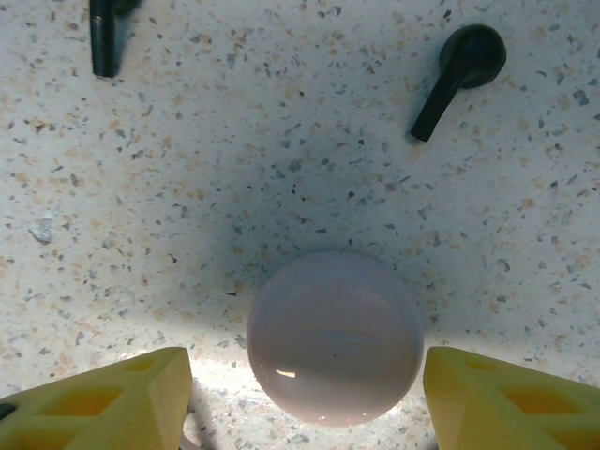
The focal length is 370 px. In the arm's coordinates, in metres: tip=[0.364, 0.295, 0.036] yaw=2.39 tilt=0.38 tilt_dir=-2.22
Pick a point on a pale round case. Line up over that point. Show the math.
Pale round case: at (334, 349)
Going straight down, the gripper lands at: (307, 358)
Error right in the image: about 0.007 m
Error up in the image: about 0.003 m
Image right, in the arm's axes = (cos(yaw), sin(yaw)) = (cos(2.39), sin(2.39)) = (-0.731, 0.683)
Image up, in the arm's axes = (-sin(yaw), cos(yaw)) = (-0.683, -0.731)
Move = error right * image right + error up * image up = 0.007 * (-0.731, 0.683) + 0.003 * (-0.683, -0.731) = (-0.007, 0.003) m
Target = tip + move = (0.364, 0.295) + (-0.007, 0.003) = (0.357, 0.298) m
Distance to move = sqrt((-0.007)^2 + 0.003^2) = 0.008 m
Lined up to begin with (within 0.02 m)? 0.008 < 0.02, so yes
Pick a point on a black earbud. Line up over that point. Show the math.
Black earbud: at (459, 71)
Going straight down, the gripper lands at: (307, 358)
Error right in the image: about 0.041 m
Error up in the image: about 0.075 m
Image right, in the arm's axes = (cos(yaw), sin(yaw)) = (cos(2.39), sin(2.39)) = (-0.731, 0.683)
Image up, in the arm's axes = (-sin(yaw), cos(yaw)) = (-0.683, -0.731)
Move = error right * image right + error up * image up = 0.041 * (-0.731, 0.683) + 0.075 * (-0.683, -0.731) = (-0.081, -0.027) m
Target = tip + move = (0.364, 0.295) + (-0.081, -0.027) = (0.283, 0.268) m
Distance to move = sqrt((-0.081)^2 + (-0.027)^2) = 0.085 m
Lined up to begin with (within 0.02 m)? 0.085 >= 0.02, so no
